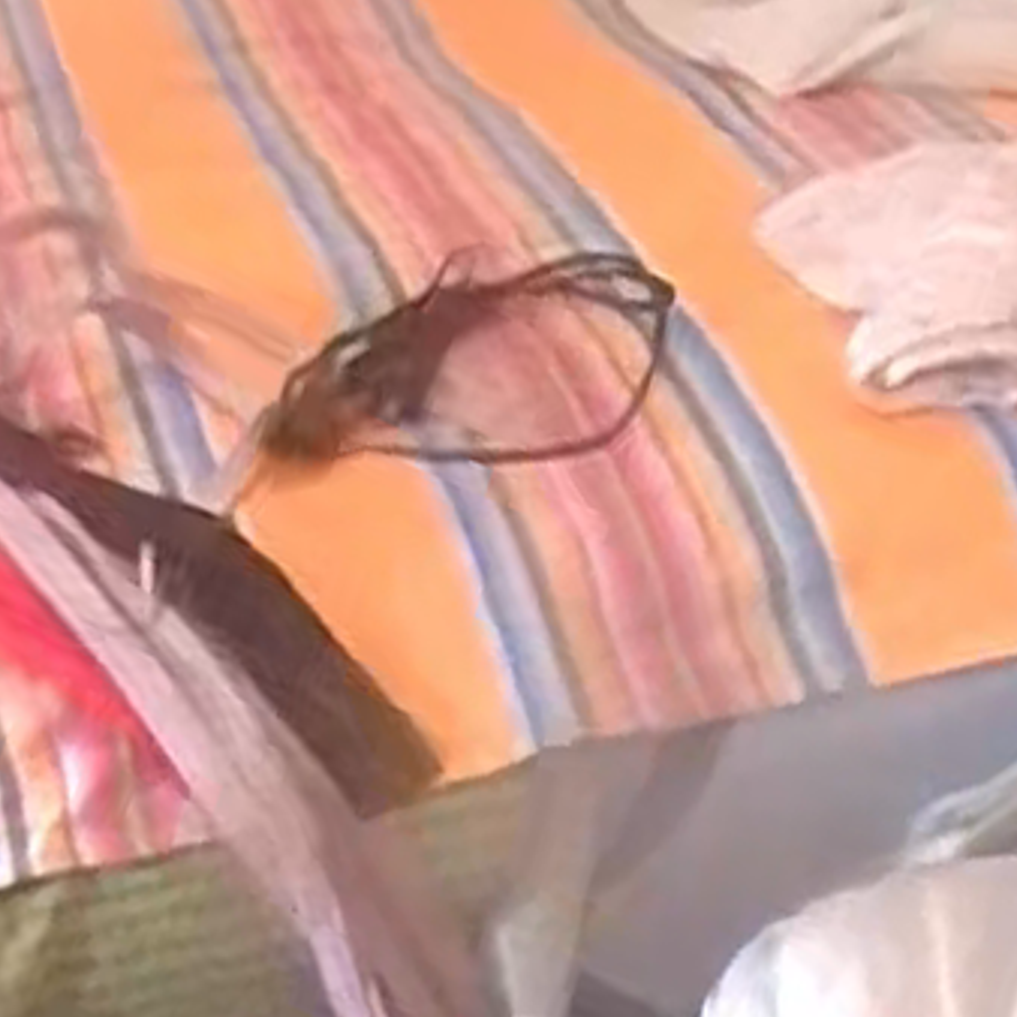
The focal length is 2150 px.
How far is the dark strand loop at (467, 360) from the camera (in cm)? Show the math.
Opposite edges: (289, 370), (663, 362)
Physical size ≈ 13.5 cm
Size in the image = √((663 − 289)² + (370 − 362)²) = 374 px
Distance = focal length × physical size ÷ size in the image = 2150 × 13.5 ÷ 374 = 77.6 cm
